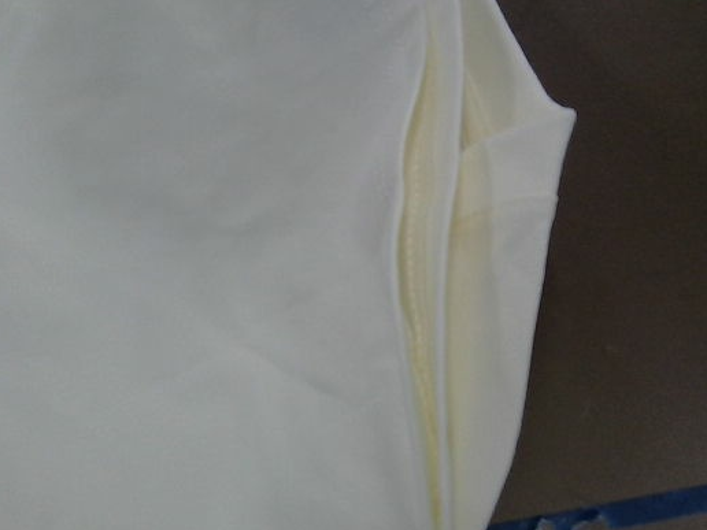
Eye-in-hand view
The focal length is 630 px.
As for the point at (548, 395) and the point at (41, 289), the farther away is the point at (41, 289).
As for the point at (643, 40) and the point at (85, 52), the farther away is the point at (85, 52).
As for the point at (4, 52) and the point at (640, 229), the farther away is the point at (4, 52).
